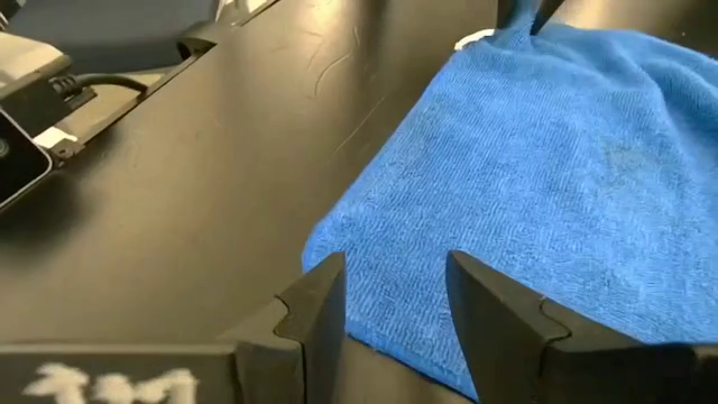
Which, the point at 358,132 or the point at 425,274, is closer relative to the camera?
the point at 425,274

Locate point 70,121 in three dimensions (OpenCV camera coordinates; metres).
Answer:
(-0.153, -0.043, 0.190)

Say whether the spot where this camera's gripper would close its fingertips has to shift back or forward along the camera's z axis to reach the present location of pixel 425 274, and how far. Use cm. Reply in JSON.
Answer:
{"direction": "forward", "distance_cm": 3.3}

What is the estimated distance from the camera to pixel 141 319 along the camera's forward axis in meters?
0.13

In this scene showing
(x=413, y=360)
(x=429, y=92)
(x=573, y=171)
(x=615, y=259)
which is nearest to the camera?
(x=413, y=360)

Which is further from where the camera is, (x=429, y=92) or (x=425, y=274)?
(x=429, y=92)

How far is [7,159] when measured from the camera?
15.4cm

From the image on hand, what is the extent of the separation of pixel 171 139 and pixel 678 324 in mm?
236

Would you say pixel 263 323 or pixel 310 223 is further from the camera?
pixel 310 223

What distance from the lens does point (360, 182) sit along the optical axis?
17.0 cm

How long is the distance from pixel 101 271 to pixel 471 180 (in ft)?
0.53

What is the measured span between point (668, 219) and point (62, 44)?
1.12 meters

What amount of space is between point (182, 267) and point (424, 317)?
9.8cm

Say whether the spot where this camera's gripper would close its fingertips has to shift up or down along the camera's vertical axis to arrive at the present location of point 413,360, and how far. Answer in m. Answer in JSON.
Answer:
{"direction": "down", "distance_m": 0.035}

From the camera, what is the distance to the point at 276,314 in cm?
6.7

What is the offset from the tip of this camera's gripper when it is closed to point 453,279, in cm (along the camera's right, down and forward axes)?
(1.5, 0.2, -1.1)

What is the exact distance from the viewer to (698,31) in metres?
0.26

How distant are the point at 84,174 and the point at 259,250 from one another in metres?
0.10

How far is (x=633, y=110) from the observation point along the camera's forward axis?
195mm

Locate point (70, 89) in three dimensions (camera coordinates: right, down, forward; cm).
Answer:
(-14.6, -5.7, 18.0)

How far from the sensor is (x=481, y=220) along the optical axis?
156 millimetres

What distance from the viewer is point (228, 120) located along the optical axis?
0.659 feet

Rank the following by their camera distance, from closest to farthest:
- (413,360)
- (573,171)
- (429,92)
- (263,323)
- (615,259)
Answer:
(263,323) → (413,360) → (615,259) → (573,171) → (429,92)

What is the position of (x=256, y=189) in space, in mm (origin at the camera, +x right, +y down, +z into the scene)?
(-49, -7, 171)

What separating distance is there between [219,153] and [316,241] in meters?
0.08

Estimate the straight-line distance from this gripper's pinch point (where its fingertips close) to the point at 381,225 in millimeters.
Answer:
47

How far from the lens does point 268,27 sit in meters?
0.26
